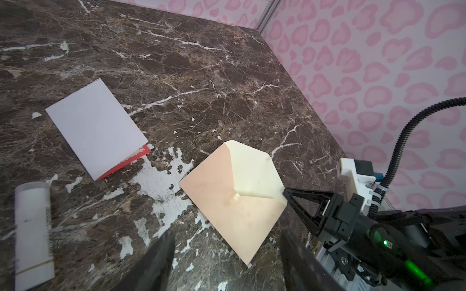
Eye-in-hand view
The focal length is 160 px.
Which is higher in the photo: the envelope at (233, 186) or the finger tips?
the envelope at (233, 186)
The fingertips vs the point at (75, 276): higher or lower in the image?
higher
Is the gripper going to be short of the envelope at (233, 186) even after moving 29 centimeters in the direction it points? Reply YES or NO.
NO
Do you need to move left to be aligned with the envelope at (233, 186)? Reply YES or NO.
NO
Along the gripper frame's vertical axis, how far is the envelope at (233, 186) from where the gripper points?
9.2 centimeters down
